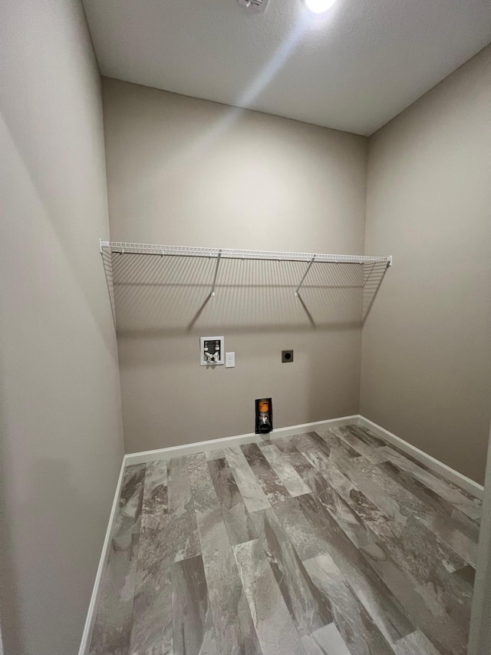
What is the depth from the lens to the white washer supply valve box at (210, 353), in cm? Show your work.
Edge pixels: (212, 336), (212, 366)
Actual span parallel to the image plane ≈ 21.7 cm
Span in the image = 366 - 336 = 30 px
Focal length ≈ 250 px
Depth = focal length * actual span / span in the image = 250 * 21.7 / 30 = 180.8 cm
